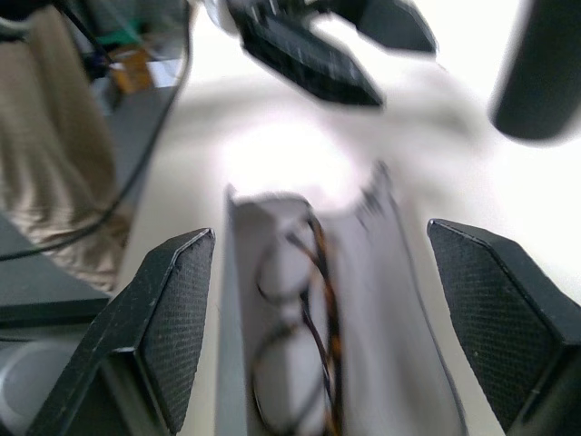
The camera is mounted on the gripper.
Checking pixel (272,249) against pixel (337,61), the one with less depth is pixel (337,61).
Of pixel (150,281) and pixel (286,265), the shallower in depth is pixel (150,281).
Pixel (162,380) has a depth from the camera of 0.064 m.
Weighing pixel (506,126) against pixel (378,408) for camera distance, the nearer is pixel (378,408).
